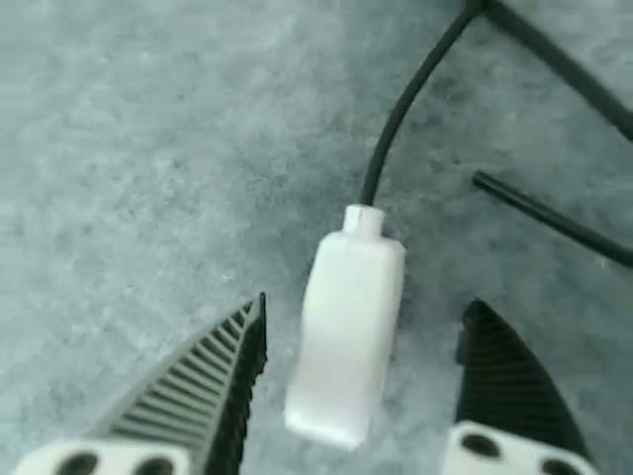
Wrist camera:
Query: Estimate the camera's range to point column 184, row 420. Give it in centimetres.
Result: 8.2 cm.
Query: Point column 205, row 382 is how far from the camera (centimetres)?
Result: 9.0 cm.
Query: how far between point column 184, row 420 and point column 128, row 424
Give it in centimetres.
Result: 1.0 cm.
Query: Depth of point column 187, row 394 from the viewer (centimetres)?
Result: 8.7 cm.
